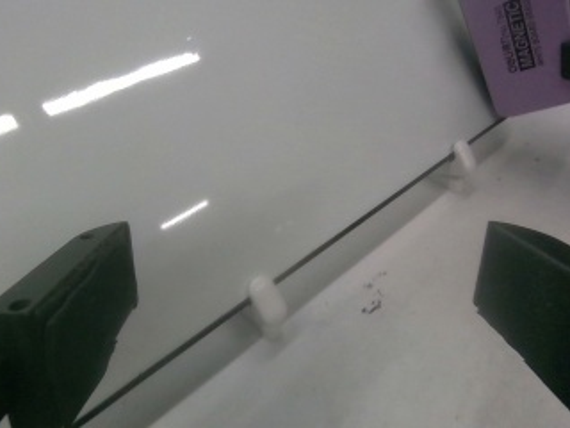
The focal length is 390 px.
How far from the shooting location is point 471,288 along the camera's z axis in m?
0.215

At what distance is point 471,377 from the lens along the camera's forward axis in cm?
18.0

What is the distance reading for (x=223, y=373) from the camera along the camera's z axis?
0.174 meters

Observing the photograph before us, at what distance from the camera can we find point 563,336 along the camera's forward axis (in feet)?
0.240

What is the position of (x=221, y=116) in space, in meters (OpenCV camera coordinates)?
(-0.028, -0.043, 0.169)

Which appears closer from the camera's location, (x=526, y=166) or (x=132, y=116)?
(x=132, y=116)

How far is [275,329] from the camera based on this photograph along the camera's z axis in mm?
191

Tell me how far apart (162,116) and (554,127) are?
1.104ft

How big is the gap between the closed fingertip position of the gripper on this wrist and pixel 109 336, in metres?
0.056

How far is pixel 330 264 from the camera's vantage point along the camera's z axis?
8.72 inches

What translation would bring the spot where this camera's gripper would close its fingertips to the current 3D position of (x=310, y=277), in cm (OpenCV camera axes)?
(1.0, 2.7, 10.1)

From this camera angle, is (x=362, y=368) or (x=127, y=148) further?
(x=362, y=368)

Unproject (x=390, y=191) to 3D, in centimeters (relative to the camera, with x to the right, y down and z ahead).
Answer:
(6.0, -1.3, 22.3)

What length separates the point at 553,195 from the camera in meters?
0.275

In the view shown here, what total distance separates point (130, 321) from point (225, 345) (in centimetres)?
5.4

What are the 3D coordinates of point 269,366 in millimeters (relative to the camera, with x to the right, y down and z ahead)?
(-7, 70, 178)

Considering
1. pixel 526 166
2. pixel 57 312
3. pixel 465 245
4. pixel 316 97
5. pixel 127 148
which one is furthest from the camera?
pixel 526 166

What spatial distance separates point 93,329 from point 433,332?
0.168 metres

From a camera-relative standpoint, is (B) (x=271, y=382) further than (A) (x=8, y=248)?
Yes

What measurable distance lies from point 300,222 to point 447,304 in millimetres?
91

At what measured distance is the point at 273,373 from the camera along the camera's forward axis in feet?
0.576

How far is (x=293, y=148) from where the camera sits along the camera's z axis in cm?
18.8

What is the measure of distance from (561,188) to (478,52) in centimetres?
11.3

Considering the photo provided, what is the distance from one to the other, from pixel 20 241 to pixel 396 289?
0.175 metres

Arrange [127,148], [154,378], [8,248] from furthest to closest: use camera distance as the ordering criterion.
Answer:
[154,378], [127,148], [8,248]

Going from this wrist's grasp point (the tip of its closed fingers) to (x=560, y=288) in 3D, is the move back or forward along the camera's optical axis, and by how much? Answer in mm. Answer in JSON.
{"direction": "back", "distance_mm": 41}

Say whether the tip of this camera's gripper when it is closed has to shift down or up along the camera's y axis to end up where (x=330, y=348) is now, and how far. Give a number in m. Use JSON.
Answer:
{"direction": "down", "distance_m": 0.057}
